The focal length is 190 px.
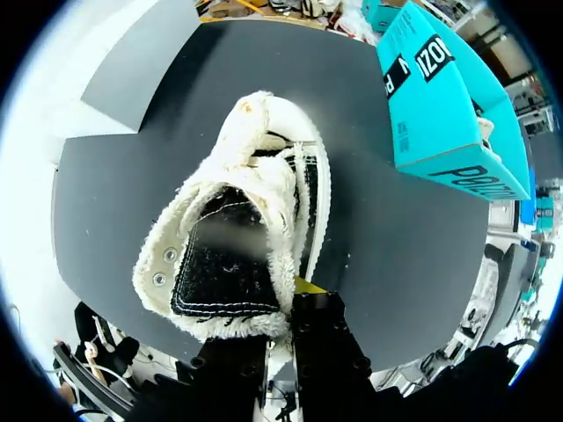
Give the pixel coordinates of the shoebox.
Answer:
(440, 105)

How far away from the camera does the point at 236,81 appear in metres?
0.23

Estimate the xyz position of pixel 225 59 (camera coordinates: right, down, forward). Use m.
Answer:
(-0.096, -0.253, 0.228)

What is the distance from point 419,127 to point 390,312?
0.945ft

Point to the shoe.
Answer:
[233,246]

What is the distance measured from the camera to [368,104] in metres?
0.24

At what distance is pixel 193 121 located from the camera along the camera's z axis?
0.743 feet

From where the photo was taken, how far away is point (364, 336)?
0.781ft

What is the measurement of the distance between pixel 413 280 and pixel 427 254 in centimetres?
5.3

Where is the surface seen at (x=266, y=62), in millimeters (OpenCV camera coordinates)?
(-26, -236, 231)

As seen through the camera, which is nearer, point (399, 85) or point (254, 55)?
point (399, 85)

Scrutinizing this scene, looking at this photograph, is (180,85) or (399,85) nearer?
(399,85)

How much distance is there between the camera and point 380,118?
23.8cm

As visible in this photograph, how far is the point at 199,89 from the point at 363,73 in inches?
10.91

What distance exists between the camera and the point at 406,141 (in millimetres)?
202

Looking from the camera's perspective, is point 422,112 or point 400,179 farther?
point 400,179

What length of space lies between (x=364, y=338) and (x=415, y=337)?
0.500 feet

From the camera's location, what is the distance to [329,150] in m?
0.23

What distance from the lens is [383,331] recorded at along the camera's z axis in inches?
9.45
